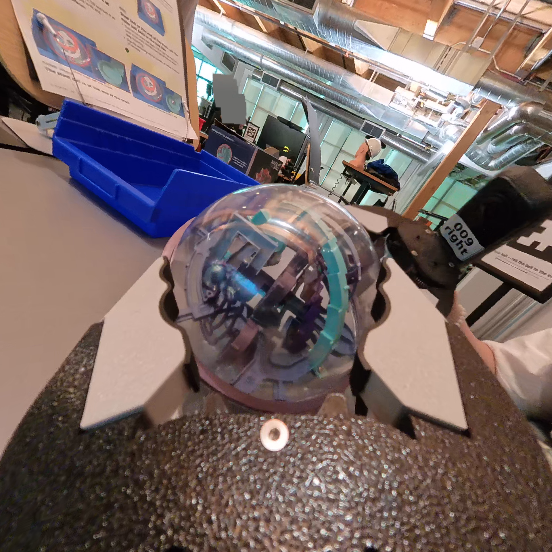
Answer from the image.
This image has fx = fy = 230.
Of the printed instruction sheet at <113, 53> and the grey tabletop at <44, 239>, the one sitting further away is the printed instruction sheet.
The depth of pixel <61, 243> is two hundred thirty-four millimetres.
Ranking pixel <529, 361> and the blue plastic bin at <125, 167> by depth, the farther comes out as the blue plastic bin at <125, 167>.
Measured from the camera, pixel <339, 337> is one hundred twenty-one millimetres away.
